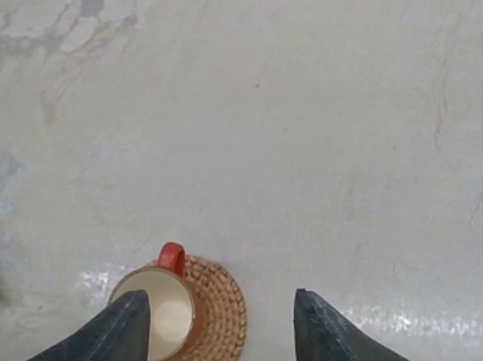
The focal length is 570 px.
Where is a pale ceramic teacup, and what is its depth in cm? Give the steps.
Location: (178, 315)
Edges: (143, 268), (191, 346)
Span in the image = sqrt((191 - 143)^2 + (346 - 268)^2) = 92 px
Physical span: about 6.2 cm
Depth = focal length * physical span / span in the image = 570 * 6.2 / 92 = 38.4 cm
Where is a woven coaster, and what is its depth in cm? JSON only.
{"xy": [214, 355], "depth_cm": 41.6}
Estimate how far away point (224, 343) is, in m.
0.42
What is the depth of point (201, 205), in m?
0.45
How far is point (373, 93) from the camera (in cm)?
43.4
